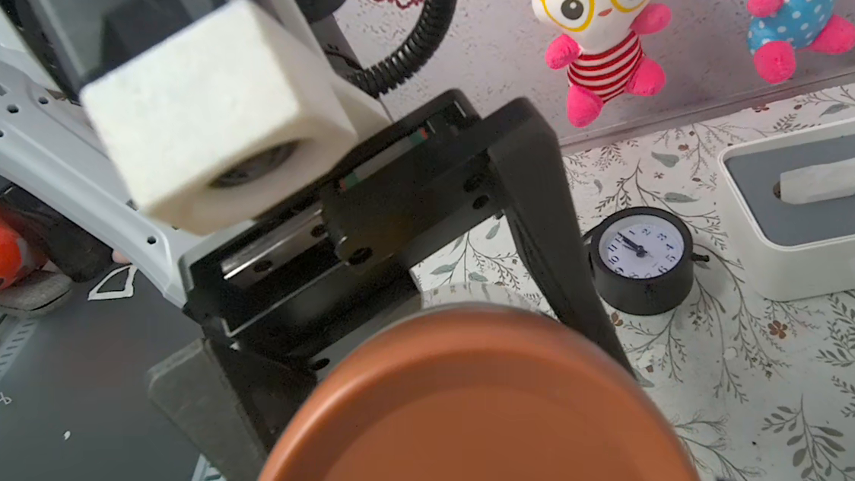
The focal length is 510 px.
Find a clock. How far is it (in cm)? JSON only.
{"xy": [640, 242], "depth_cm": 45.2}
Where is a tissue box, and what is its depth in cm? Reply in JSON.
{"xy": [798, 245], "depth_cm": 38.3}
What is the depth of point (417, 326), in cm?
8.0
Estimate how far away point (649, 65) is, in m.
0.553
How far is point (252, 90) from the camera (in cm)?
6.6
